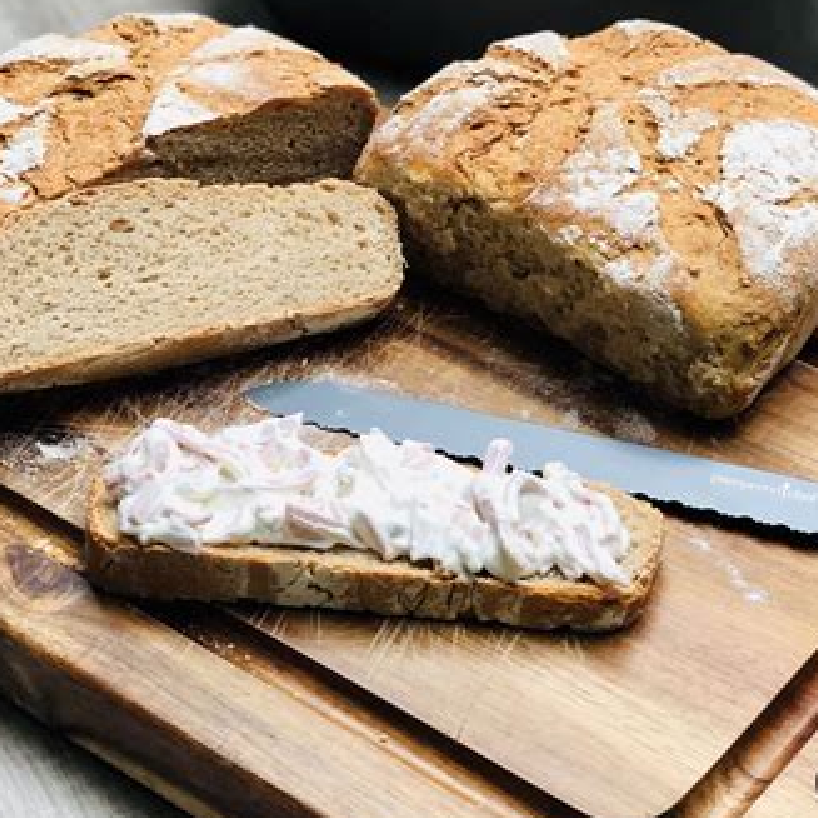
**Question:** Longest side of the bread slice with spread at (x=366, y=531) — how long? Use inches. Roughly is fine. Write numbers in words.
**Answer:** Eight inches

**Question:** What distance separates the round bread loaf at (x=634, y=201) from the camera? Use inches. Roughly is fine. Write numbers in words.
**Answer:** Forty-two inches

